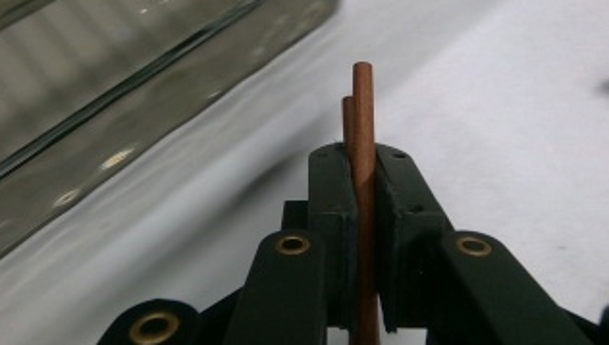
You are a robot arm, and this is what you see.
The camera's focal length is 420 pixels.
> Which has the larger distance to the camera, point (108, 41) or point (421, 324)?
point (108, 41)
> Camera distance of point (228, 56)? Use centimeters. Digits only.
11.2
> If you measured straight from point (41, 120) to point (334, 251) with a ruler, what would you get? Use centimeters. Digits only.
10.0
